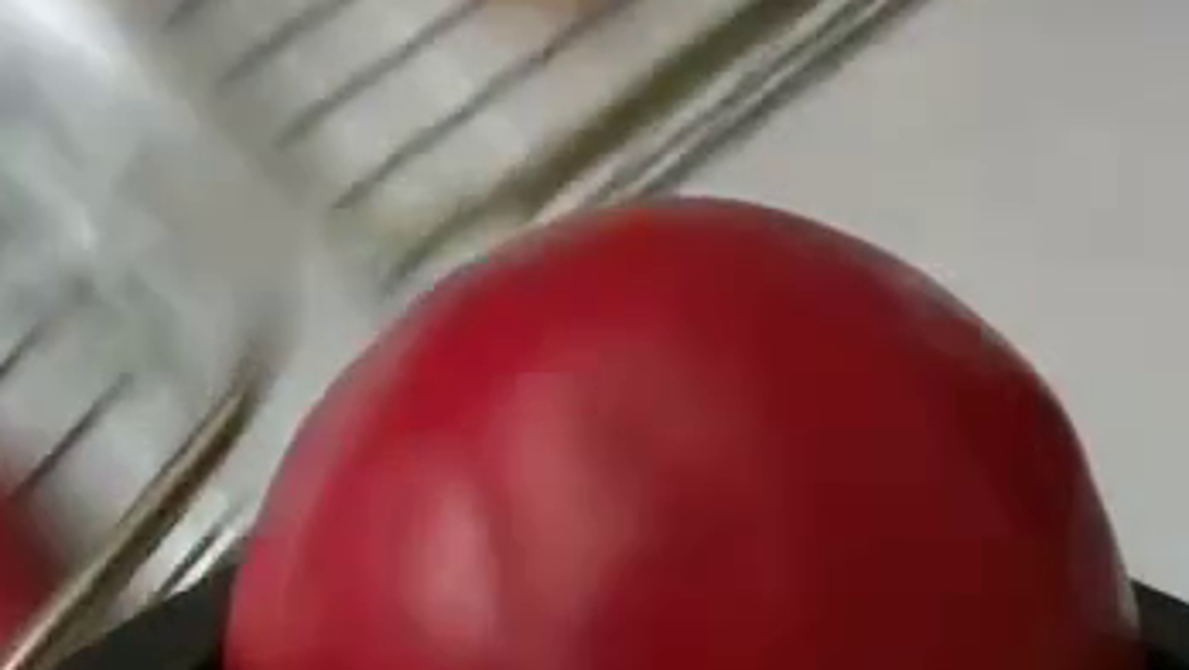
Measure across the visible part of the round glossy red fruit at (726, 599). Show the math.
Actual size: about 5.9 cm
Edge pixels: (234, 599), (1132, 599)
Size in pixels = 1132 - 234 = 898 px
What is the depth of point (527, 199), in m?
0.279
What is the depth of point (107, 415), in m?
0.262
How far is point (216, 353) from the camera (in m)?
0.267
